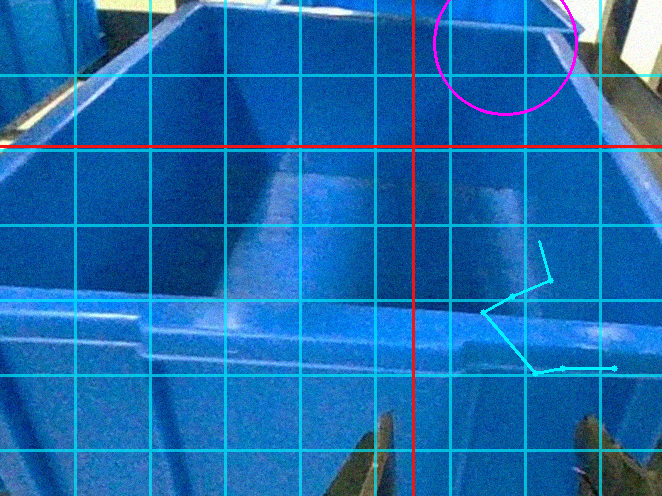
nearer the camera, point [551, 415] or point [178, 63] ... point [551, 415]
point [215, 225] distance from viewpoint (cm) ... 65.2
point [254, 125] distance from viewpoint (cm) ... 72.7
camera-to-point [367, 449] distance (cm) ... 8.9
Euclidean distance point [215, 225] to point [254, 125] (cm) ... 13.2
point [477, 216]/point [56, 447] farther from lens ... point [477, 216]
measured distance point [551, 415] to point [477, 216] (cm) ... 42.1
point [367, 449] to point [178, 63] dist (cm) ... 55.8
